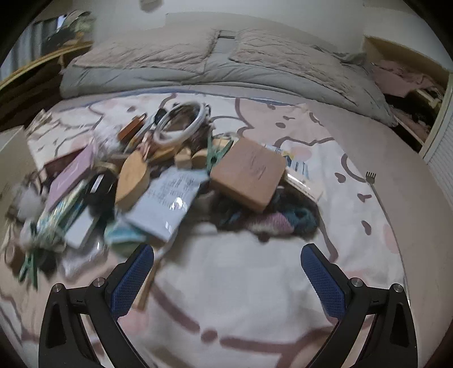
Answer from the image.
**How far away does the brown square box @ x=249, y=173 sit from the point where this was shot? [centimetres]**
17 centimetres.

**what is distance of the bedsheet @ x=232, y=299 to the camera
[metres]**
0.13 metres.

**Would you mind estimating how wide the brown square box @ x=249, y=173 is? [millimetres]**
62 millimetres.

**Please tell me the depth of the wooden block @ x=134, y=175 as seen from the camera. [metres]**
0.16 metres.

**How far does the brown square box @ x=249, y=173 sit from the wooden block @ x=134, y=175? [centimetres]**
11 centimetres.

